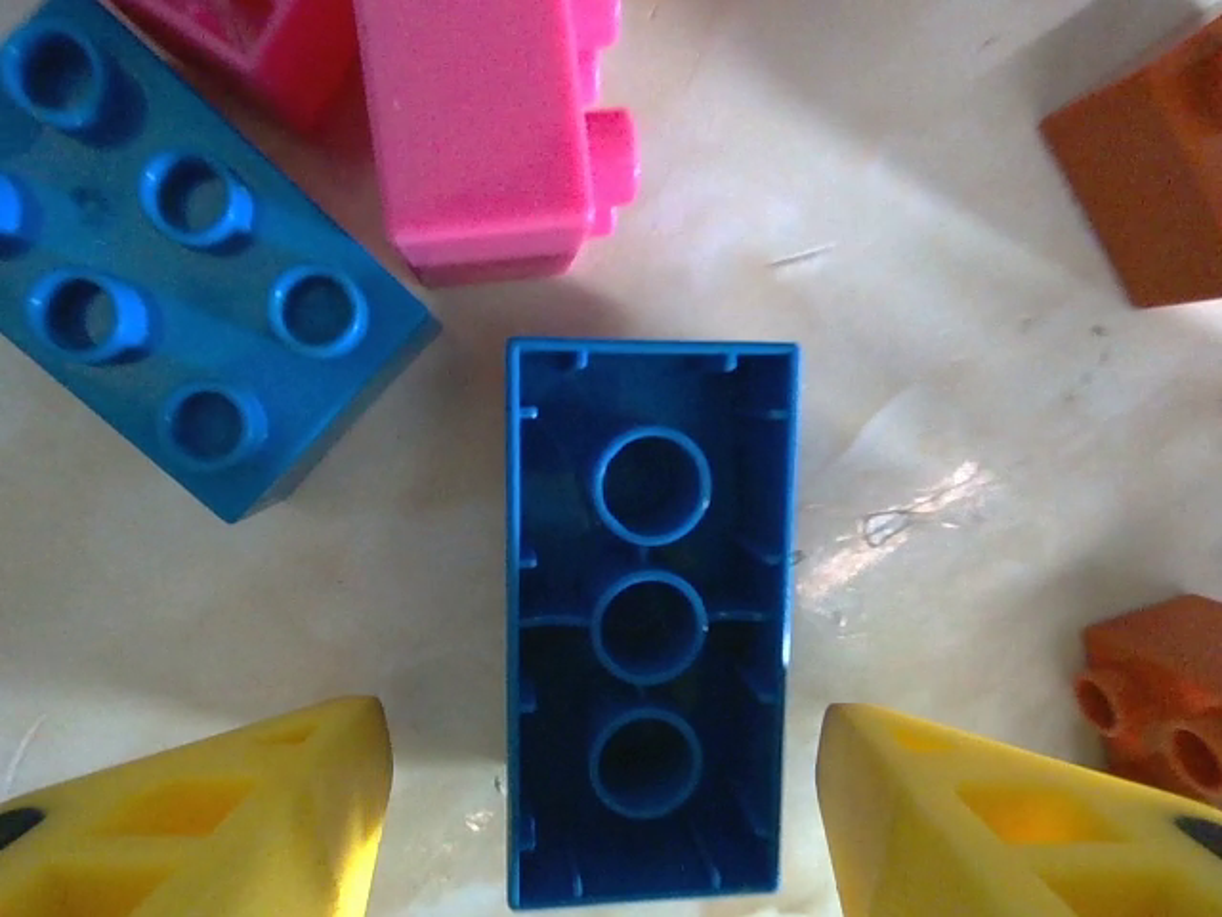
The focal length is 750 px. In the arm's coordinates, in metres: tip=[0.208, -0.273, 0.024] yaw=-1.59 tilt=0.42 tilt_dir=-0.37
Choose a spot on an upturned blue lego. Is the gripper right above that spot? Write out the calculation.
Upturned blue lego: pixel (650, 631)
Spot straight below the gripper: (604, 739)
Offset right in the image ≈ 0.006 m
Offset up in the image ≈ 0.014 m
Image right, in the arm's axes = (cos(yaw), sin(yaw)) = (cos(-1.59), sin(-1.59)) = (-0.019, -1.000)
Image up, in the arm's axes = (-sin(yaw), cos(yaw)) = (1.000, -0.019)
Move = offset right × image right + offset up × image up = 0.006 × (-0.019, -1.000) + 0.014 × (1.000, -0.019) = (0.014, -0.006) m
New position = tip + move = (0.208, -0.273) + (0.014, -0.006) = (0.222, -0.279) m
Length of the move = √(0.014² + (-0.006)²) = 0.015 m
Lined up (within 0.02 m)? 0.015 < 0.02, so yes
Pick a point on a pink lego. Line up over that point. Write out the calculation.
Pink lego: pixel (487, 134)
Spot straight below the gripper: (604, 739)
Offset right in the image ≈ -0.014 m
Offset up in the image ≈ 0.066 m
Image right, in the arm's axes = (cos(yaw), sin(yaw)) = (cos(-1.59), sin(-1.59)) = (-0.019, -1.000)
Image up, in the arm's axes = (-sin(yaw), cos(yaw)) = (1.000, -0.019)
Move = offset right × image right + offset up × image up = -0.014 × (-0.019, -1.000) + 0.066 × (1.000, -0.019) = (0.066, 0.013) m
New position = tip + move = (0.208, -0.273) + (0.066, 0.013) = (0.274, -0.260) m
Length of the move = √(0.066² + 0.013²) = 0.067 m
Lined up before moving (within 0.02 m)? 0.067 ≥ 0.02, so no
